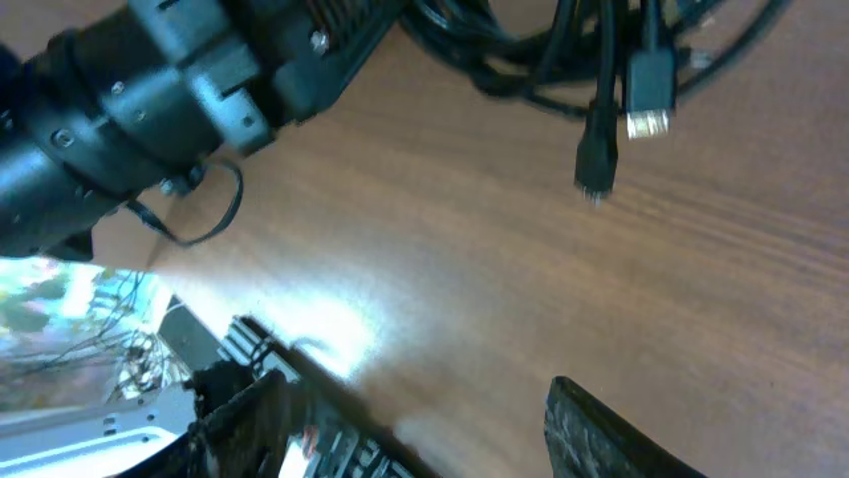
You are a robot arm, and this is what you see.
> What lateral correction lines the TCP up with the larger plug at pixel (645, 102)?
Right by 7.8 cm.
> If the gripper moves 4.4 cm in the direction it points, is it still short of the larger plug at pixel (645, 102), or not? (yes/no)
Yes.
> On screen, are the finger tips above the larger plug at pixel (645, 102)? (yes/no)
No.
